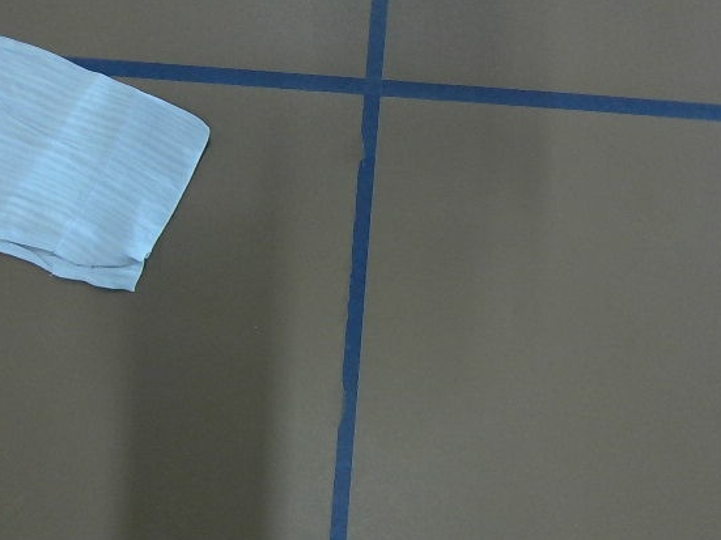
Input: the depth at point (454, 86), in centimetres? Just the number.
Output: 36.3
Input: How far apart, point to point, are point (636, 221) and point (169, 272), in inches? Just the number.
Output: 11.2
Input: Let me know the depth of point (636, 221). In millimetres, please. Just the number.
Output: 365
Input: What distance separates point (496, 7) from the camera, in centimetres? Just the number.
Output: 36.3
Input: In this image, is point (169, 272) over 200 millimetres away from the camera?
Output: Yes.
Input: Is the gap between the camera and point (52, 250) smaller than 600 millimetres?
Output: Yes.
